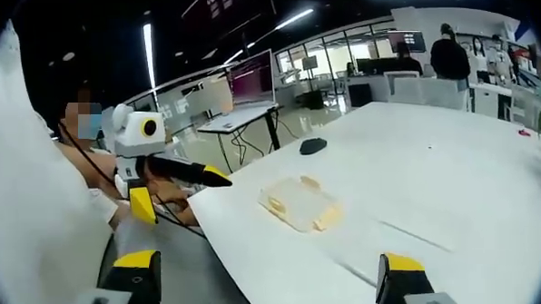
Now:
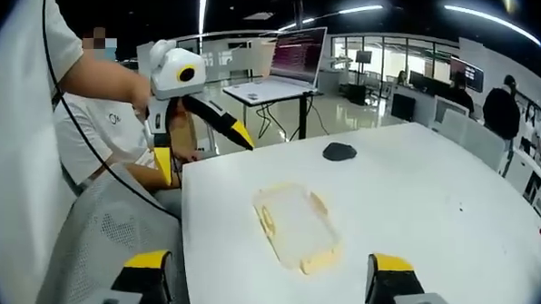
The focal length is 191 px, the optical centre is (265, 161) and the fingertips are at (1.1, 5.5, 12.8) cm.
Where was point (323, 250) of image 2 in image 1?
[326, 209]
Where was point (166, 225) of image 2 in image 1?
[198, 245]
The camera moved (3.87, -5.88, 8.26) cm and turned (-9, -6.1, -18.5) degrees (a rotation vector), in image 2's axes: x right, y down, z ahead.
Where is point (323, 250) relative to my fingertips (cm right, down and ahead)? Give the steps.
In image 1: (326, 209)
Lens distortion: too large to triangulate
Estimated depth ≈ 26.9 cm
Right of the camera ≈ 9.0 cm
Down from the camera ≈ 14.0 cm
From the fingertips = (right, down, depth) − fingertips = (9.0, 14.0, 26.9) − (1.1, 5.5, 12.8) = (7.9, 8.5, 14.1) cm
Would closing now pinch that exact spot? no
